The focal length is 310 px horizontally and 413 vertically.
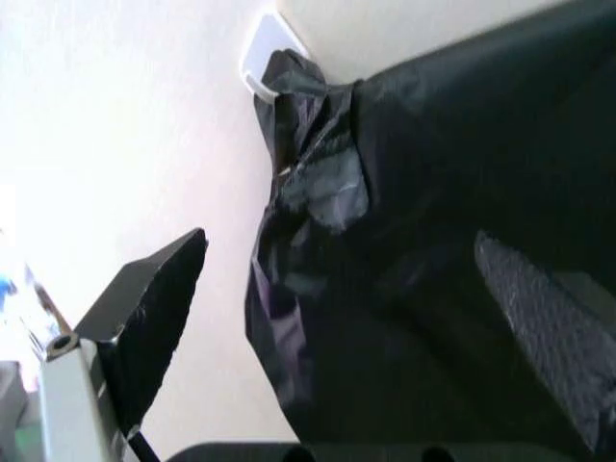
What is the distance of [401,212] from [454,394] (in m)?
0.112

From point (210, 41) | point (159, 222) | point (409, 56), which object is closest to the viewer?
point (409, 56)

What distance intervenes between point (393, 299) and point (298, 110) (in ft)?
0.391

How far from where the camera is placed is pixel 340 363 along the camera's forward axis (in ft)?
0.823

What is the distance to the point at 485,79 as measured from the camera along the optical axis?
0.157 meters

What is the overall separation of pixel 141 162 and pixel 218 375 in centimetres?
22.7

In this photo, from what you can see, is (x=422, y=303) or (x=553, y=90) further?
(x=422, y=303)

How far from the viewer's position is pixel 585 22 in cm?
13.6

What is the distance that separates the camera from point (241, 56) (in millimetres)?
261

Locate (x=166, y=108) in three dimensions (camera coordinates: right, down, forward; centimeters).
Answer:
(-14.3, -9.5, 32.1)

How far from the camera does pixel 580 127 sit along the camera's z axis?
0.150m

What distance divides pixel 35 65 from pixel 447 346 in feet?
1.749

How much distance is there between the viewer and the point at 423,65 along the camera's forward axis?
0.558 feet

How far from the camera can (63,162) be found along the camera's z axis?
44.4cm

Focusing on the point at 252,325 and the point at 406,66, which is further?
the point at 252,325

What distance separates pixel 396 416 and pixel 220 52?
27.1 cm

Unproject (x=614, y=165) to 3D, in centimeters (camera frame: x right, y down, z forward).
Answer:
(14.8, -2.3, 14.7)

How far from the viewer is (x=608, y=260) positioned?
0.520ft

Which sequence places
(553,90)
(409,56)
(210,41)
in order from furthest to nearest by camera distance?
1. (210,41)
2. (409,56)
3. (553,90)

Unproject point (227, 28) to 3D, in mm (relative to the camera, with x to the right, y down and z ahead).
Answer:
(-64, -127, 260)

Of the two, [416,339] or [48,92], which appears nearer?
[416,339]

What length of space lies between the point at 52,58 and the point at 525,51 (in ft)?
1.599

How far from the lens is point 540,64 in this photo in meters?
0.147
